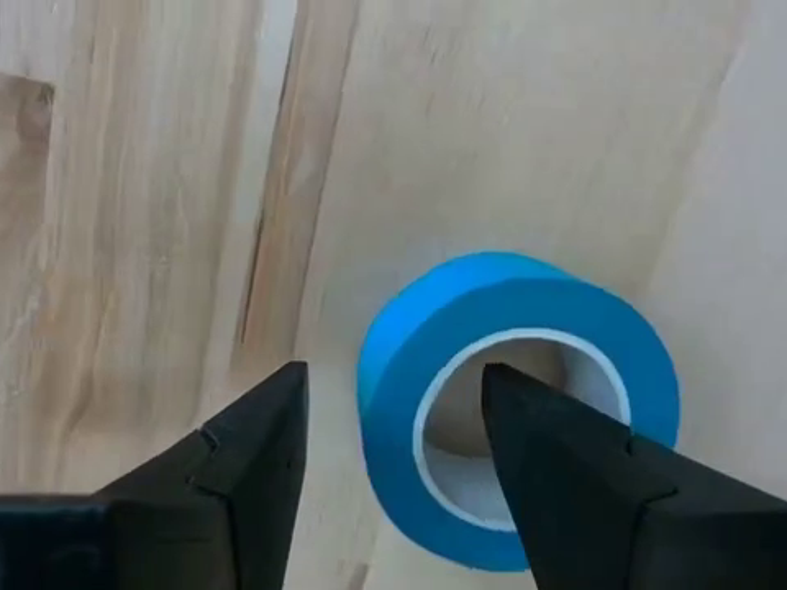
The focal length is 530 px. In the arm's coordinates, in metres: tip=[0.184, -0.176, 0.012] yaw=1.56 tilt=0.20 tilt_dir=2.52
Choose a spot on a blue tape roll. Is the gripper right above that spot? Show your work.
Blue tape roll: at (391, 385)
Where the gripper would land: (394, 392)
Offset right in the picture ≈ -0.003 m
Offset up in the picture ≈ 0.004 m
Picture right, in the arm's axes = (cos(yaw), sin(yaw)) = (cos(1.56), sin(1.56)) = (0.011, 1.000)
Picture up, in the arm's axes = (-sin(yaw), cos(yaw)) = (-1.000, 0.011)
Move = offset right × picture right + offset up × picture up = -0.003 × (0.011, 1.000) + 0.004 × (-1.000, 0.011) = (-0.004, -0.003) m
Target = tip + move = (0.184, -0.176) + (-0.004, -0.003) = (0.180, -0.179) m
Distance to move = √((-0.004)² + (-0.003)²) = 0.005 m
Lined up (within 0.02 m)? 0.005 < 0.02, so yes
